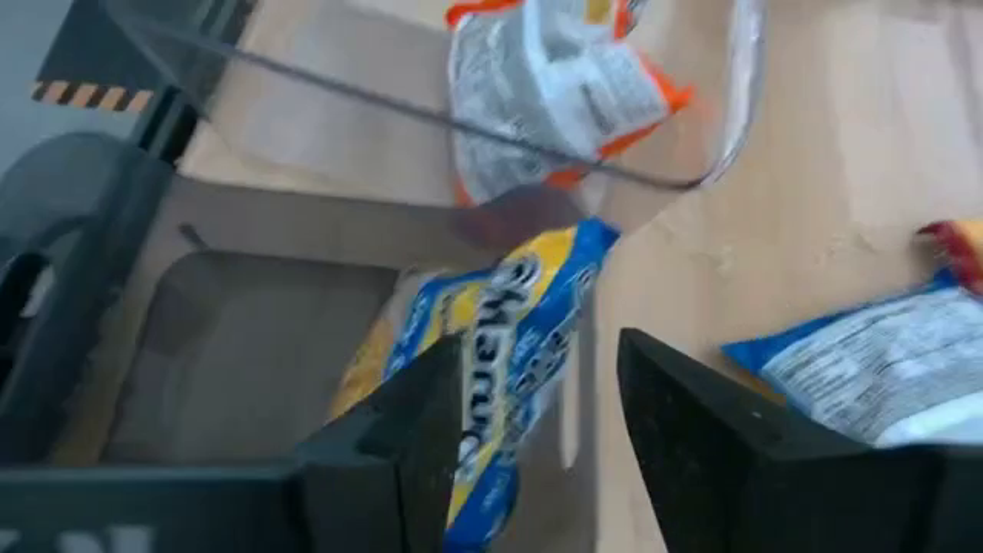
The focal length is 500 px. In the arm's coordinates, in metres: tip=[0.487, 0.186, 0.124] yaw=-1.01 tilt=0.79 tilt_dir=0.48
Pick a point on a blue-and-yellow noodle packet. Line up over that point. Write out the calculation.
Blue-and-yellow noodle packet: at (499, 377)
Where the gripper would land: (517, 388)
Error right in the picture: about -0.005 m
Error up in the picture: about 0.002 m
Picture right, in the arm's axes = (cos(yaw), sin(yaw)) = (cos(-1.01), sin(-1.01)) = (0.532, -0.847)
Picture up, in the arm's axes = (-sin(yaw), cos(yaw)) = (0.847, 0.532)
Move = error right * picture right + error up * picture up = -0.005 * (0.532, -0.847) + 0.002 * (0.847, 0.532) = (-0.001, 0.005) m
Goal = tip + move = (0.487, 0.186) + (-0.001, 0.005) = (0.486, 0.191) m
Length of the move = sqrt((-0.001)^2 + 0.005^2) = 0.005 m
Lined up to begin with (within 0.02 m)? 0.005 < 0.02, so yes
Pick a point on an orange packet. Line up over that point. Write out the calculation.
Orange packet: at (555, 69)
Where the gripper would land: (517, 388)
Error right in the picture: about 0.022 m
Error up in the picture: about 0.141 m
Picture right, in the arm's axes = (cos(yaw), sin(yaw)) = (cos(-1.01), sin(-1.01)) = (0.532, -0.847)
Picture up, in the arm's axes = (-sin(yaw), cos(yaw)) = (0.847, 0.532)
Move = error right * picture right + error up * picture up = 0.022 * (0.532, -0.847) + 0.141 * (0.847, 0.532) = (0.131, 0.056) m
Goal = tip + move = (0.487, 0.186) + (0.131, 0.056) = (0.618, 0.242) m
Length of the move = sqrt(0.131^2 + 0.056^2) = 0.142 m
Lined up to begin with (within 0.02 m)? 0.142 >= 0.02, so no
